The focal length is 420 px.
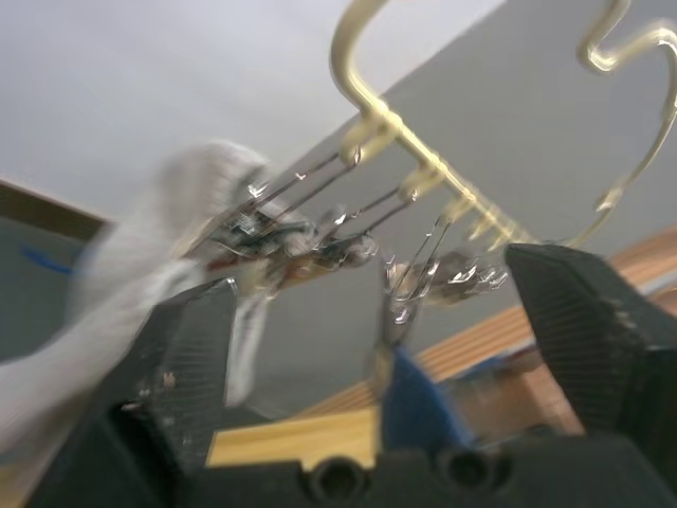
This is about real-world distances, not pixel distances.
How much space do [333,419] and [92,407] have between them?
437 mm

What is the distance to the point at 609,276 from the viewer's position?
0.267 ft

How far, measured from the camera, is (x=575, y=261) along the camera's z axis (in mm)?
87

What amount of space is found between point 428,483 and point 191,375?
4.8 centimetres

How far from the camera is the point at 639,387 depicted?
0.067 metres

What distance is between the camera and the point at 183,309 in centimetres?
8.4

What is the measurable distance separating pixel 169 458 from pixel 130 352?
1.9cm

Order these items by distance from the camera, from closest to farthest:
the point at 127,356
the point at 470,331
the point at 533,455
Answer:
the point at 533,455
the point at 127,356
the point at 470,331

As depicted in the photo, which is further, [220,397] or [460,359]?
[460,359]

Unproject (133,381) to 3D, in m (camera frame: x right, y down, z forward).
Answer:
(-0.034, 0.021, 0.068)

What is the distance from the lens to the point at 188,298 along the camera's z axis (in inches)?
3.59

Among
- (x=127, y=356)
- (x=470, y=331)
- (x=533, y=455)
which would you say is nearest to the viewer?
(x=533, y=455)

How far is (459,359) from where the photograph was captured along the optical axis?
0.525 meters

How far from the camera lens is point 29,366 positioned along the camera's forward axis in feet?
0.534

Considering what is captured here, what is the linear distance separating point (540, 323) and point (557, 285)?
1.3 cm

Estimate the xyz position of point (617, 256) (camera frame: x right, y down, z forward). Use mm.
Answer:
(314, 5, 470)

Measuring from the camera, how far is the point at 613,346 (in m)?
0.072

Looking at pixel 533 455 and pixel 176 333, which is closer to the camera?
pixel 533 455

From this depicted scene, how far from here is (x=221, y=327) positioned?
0.332ft

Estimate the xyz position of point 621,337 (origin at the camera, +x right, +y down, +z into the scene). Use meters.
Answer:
(0.047, 0.014, 0.070)

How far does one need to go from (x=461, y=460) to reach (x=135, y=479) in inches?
1.98

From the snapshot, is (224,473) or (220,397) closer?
(224,473)
